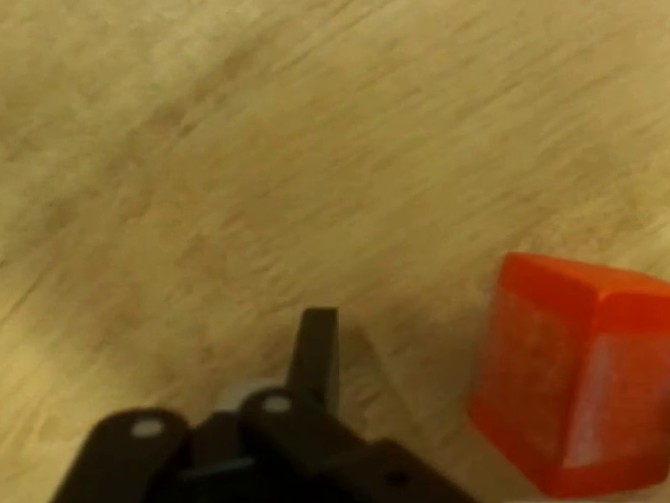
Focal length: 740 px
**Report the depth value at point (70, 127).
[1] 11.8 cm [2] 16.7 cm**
[2] 16.7 cm

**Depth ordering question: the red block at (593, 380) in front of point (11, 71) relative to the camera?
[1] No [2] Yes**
[2] Yes

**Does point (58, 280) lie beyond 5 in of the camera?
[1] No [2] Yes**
[2] Yes

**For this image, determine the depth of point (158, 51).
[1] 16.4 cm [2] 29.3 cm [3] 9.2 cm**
[1] 16.4 cm

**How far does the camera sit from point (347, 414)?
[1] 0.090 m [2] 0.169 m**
[2] 0.169 m

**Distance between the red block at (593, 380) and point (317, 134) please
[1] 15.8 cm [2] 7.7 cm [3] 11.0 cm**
[2] 7.7 cm

